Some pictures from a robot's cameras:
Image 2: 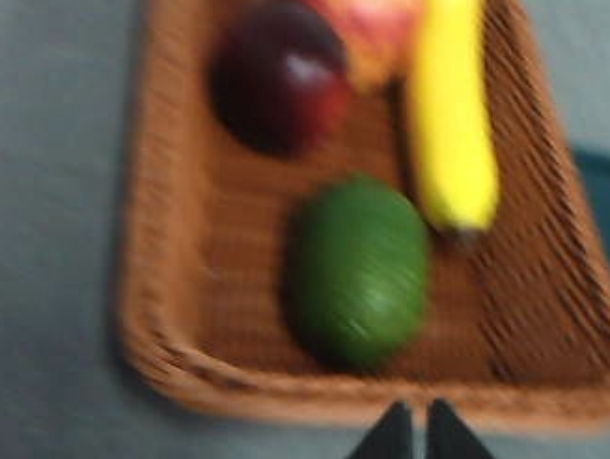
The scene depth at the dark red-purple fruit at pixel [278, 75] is 0.360 meters.
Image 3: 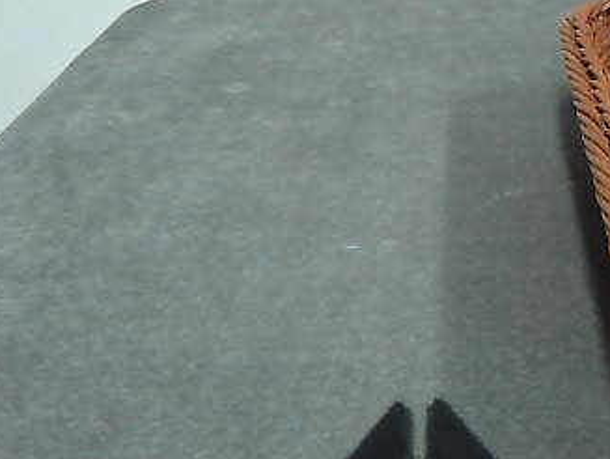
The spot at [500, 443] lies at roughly 0.269 meters from the camera.
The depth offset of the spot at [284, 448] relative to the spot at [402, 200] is -0.119 meters.
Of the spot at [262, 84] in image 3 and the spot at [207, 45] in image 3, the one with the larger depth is the spot at [207, 45] in image 3.
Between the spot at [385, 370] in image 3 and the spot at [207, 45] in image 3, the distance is 0.389 meters.
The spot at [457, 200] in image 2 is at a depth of 0.374 meters.
